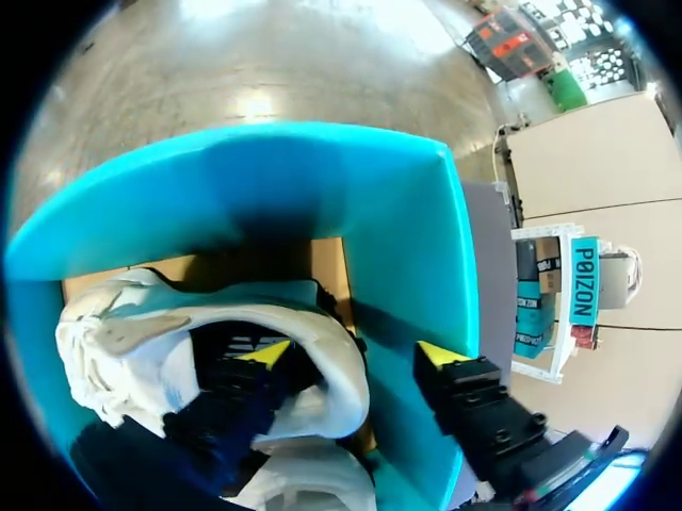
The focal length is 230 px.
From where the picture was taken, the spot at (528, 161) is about 140.9 cm away.
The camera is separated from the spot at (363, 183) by 9.8 cm.
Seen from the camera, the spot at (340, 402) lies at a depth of 8.2 cm.
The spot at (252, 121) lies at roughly 87.7 cm from the camera.
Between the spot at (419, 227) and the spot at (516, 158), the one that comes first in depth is the spot at (419, 227).
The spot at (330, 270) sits 20.0 cm from the camera.
